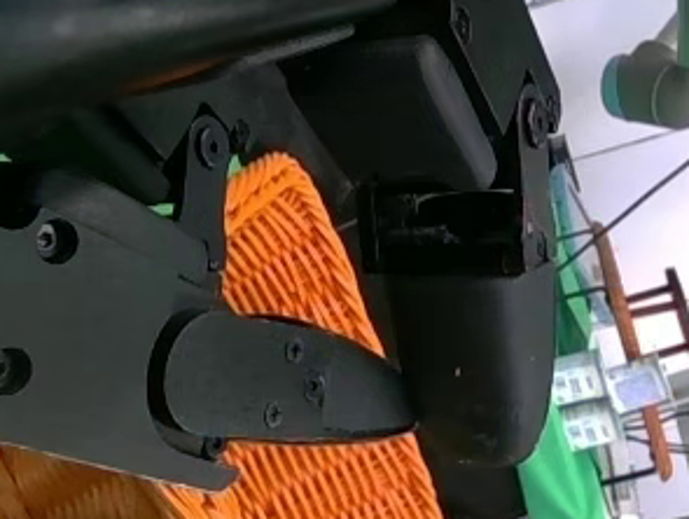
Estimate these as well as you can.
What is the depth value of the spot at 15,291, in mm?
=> The depth is 100 mm.
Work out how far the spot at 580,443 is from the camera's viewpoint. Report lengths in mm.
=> The camera is 989 mm from the spot at 580,443.
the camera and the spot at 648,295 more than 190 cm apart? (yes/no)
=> No.
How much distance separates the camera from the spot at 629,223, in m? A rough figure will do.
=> The depth is 2.07 m.
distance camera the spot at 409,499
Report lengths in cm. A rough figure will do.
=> About 42 cm from the camera.
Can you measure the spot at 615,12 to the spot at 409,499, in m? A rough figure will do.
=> 1.65 m or so.
